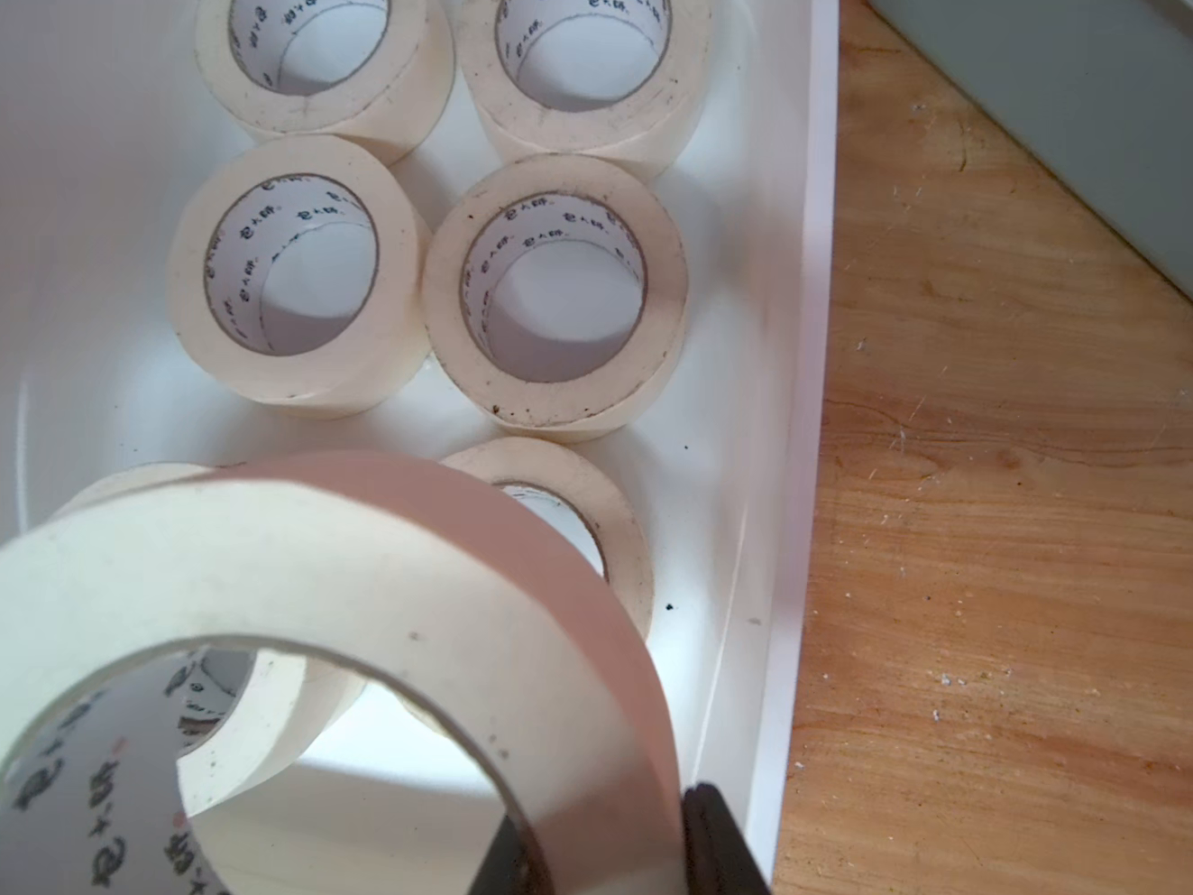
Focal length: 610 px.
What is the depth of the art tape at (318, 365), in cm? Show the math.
Actual size ≈ 12.2 cm
Edges: (298, 136), (298, 414)
Size in the image = 414 - 136 = 278 px
Distance = focal length × actual size / size in the image = 610 × 12.2 / 278 = 26.8 cm
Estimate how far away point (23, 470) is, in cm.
26.5
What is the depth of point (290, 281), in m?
0.31
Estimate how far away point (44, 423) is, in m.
0.27
